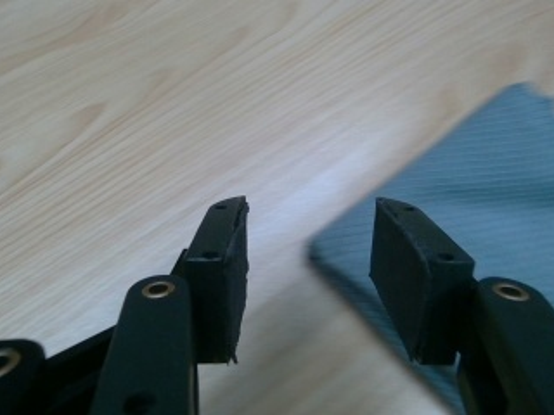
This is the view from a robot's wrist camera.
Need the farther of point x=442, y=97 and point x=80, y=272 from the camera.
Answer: point x=442, y=97
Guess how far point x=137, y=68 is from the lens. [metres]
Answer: 0.185
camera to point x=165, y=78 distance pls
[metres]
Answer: 0.182
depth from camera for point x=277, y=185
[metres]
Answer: 0.152
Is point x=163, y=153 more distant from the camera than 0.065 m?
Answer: Yes.
